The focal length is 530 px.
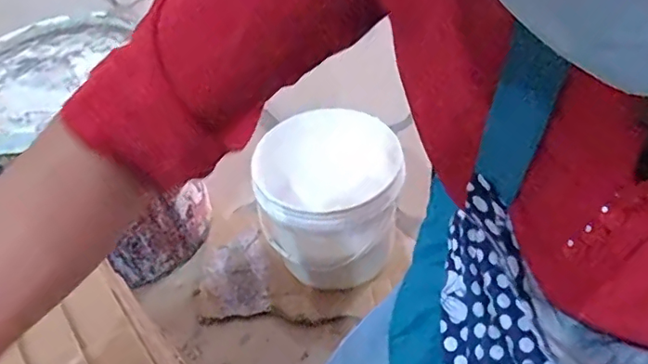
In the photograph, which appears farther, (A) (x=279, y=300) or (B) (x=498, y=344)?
(A) (x=279, y=300)

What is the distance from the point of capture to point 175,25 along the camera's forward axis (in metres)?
0.297

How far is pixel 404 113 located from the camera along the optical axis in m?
1.092

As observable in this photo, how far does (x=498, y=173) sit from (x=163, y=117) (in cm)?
19.6

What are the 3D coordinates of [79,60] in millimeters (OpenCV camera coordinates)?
(-348, -172, 756)

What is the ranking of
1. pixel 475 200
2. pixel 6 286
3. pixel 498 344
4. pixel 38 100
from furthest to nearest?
pixel 38 100 > pixel 498 344 > pixel 475 200 > pixel 6 286

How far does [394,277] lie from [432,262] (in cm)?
31.7

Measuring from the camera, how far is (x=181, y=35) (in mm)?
300

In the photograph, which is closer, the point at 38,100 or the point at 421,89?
the point at 421,89

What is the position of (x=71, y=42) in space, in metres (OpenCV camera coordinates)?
(-0.369, -0.204, 0.775)

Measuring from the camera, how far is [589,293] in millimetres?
280

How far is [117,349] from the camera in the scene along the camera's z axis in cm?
40.8

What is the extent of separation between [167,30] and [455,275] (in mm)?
340

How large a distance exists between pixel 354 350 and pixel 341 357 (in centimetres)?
1.8

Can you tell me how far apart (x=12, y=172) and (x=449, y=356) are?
1.227 ft

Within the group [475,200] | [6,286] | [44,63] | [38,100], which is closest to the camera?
[6,286]

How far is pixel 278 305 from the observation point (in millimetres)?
812

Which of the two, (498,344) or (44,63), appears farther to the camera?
(44,63)

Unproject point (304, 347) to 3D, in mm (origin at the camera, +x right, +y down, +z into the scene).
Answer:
(-28, 235, 754)

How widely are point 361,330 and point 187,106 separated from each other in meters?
0.310

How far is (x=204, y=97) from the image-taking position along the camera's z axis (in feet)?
1.051

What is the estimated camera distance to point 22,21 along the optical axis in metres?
1.733

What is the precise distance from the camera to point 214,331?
0.783 meters
